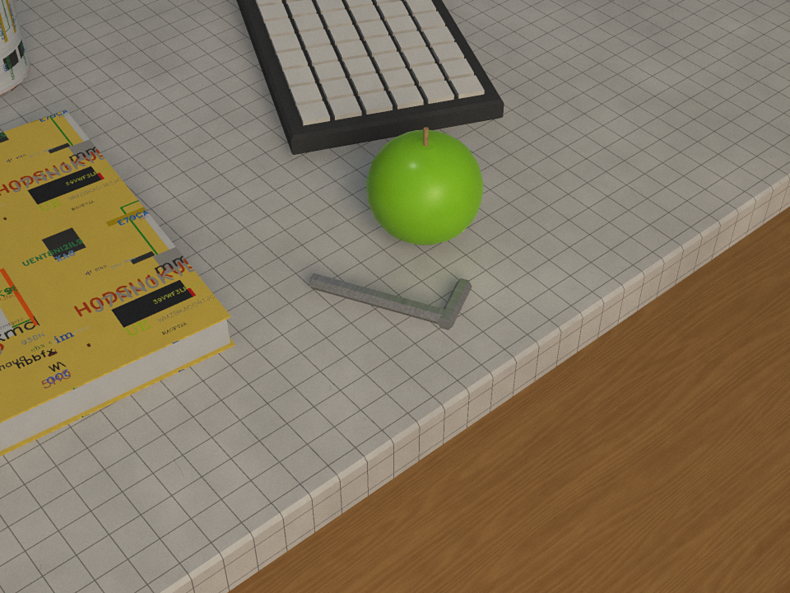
The distance from the camera to the hex key at (396,301) is 57.1 cm.
Of point (383,305) and point (27,67), the one sitting further away is point (27,67).
Point (427,36) is at a depth of 72.3 cm.
The depth of point (704,579) minus the depth of point (18,165) comes out to 75.8 cm.
